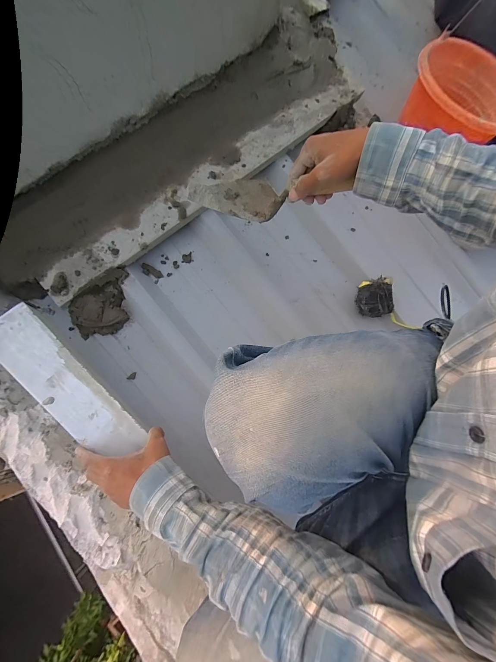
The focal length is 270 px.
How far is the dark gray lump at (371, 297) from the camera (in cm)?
58.8
